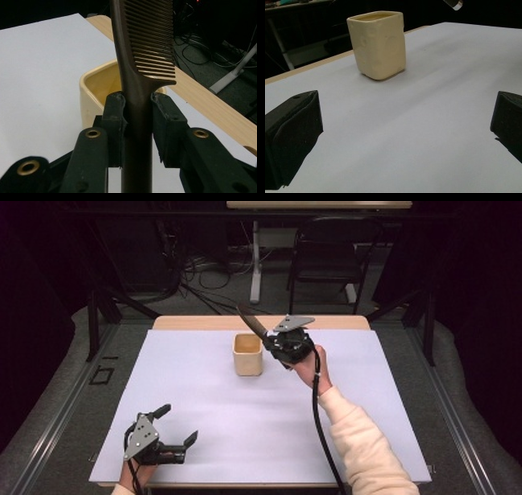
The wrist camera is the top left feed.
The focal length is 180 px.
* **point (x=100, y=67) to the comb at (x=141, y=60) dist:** 109 mm
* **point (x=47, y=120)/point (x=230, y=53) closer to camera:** Point (x=47, y=120)
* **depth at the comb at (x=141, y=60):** 113 mm
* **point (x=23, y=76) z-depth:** 323 mm
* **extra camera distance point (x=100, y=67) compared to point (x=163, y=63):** 85 mm
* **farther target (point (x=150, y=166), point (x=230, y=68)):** Point (x=230, y=68)
